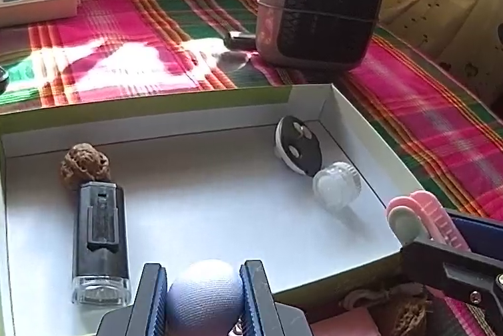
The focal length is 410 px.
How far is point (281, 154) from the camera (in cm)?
26.0
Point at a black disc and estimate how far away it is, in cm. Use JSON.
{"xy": [294, 143], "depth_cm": 26.3}
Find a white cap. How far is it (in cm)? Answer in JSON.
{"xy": [336, 184], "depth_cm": 23.8}
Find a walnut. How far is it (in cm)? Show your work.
Position in the image: (85, 166)
Opposite edges: (61, 167), (108, 160)
Size in the image = sqrt((108 - 61)^2 + (167 - 160)^2) = 48 px
Real size: about 2.7 cm
Distance from the camera = focal length * real size / size in the image = 410 * 2.7 / 48 = 23.1 cm
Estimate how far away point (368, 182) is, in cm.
27.4
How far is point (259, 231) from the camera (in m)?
0.232
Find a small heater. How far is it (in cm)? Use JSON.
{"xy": [321, 9], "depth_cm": 33.3}
